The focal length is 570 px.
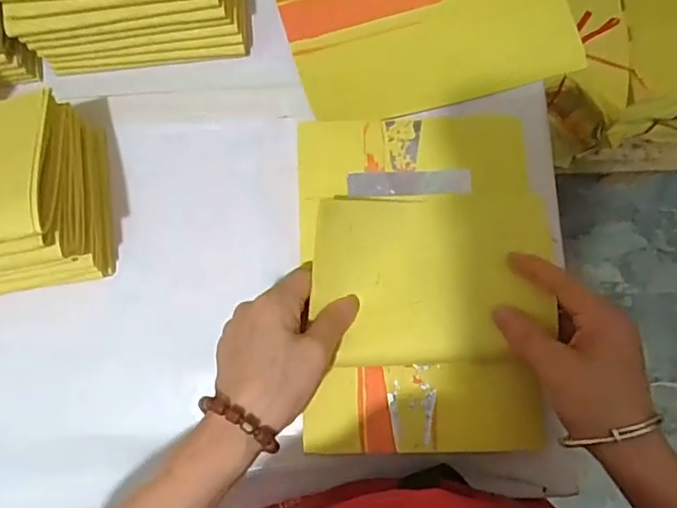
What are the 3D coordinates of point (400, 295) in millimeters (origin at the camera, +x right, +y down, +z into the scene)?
(40, 27, 373)

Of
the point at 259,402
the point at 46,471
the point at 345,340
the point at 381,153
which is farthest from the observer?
the point at 46,471

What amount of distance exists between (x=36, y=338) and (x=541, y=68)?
0.644 m

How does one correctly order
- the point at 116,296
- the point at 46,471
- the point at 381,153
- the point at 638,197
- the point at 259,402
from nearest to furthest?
the point at 259,402 → the point at 381,153 → the point at 46,471 → the point at 116,296 → the point at 638,197

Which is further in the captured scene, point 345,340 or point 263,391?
point 345,340

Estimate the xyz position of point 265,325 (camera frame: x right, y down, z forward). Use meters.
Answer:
(-0.042, 0.041, 0.326)

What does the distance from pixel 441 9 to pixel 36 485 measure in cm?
68.0

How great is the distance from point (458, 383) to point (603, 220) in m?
1.110

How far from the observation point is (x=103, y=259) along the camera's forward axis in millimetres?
438

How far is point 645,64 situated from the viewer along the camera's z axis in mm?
932

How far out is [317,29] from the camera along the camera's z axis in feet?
1.530

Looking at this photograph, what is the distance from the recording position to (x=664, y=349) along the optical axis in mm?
1277

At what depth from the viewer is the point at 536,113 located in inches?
17.88

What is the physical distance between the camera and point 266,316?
1.080 ft

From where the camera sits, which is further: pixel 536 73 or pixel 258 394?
pixel 536 73

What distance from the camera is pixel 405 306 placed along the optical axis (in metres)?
0.372

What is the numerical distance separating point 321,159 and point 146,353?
51.1 cm

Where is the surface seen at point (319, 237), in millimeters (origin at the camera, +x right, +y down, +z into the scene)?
(-12, -10, 358)

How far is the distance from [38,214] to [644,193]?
4.309 feet

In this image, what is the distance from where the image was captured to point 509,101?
45.0 cm

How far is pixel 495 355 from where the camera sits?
14.34 inches

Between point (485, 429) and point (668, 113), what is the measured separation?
0.828m

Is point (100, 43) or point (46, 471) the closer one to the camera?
point (100, 43)
